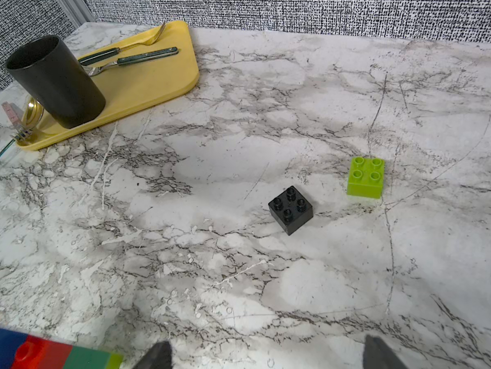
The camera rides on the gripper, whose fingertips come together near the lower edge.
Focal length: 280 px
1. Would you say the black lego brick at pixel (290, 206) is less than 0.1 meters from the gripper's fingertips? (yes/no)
no
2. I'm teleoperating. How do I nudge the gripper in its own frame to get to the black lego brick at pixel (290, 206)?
right by 0.022 meters, down by 0.037 meters, forward by 0.179 meters
